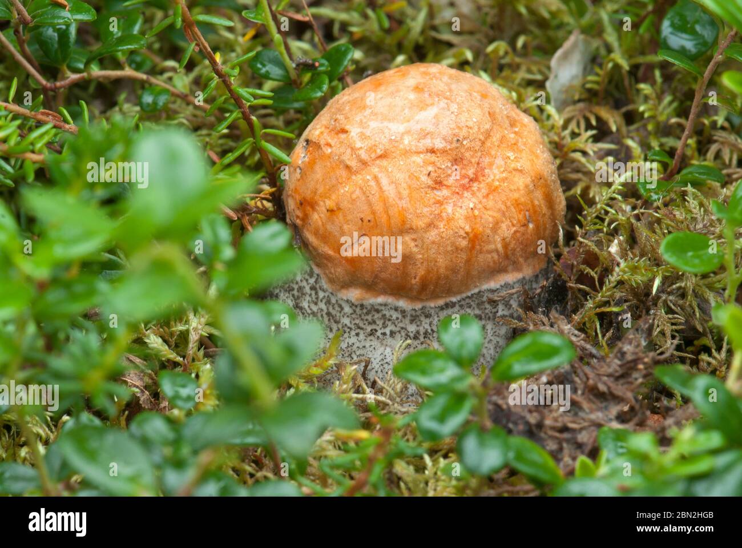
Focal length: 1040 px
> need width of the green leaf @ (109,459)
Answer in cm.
That'd be about 1.0 centimetres.
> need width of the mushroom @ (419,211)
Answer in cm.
That'd be about 6.0 centimetres.
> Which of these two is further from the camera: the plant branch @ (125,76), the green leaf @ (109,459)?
I'd go with the plant branch.
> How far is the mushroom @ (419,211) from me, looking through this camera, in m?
The depth is 0.218 metres.
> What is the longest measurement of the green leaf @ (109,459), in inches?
Estimated 0.7 inches.
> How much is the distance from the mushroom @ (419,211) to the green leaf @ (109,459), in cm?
Estimated: 8.5 centimetres.
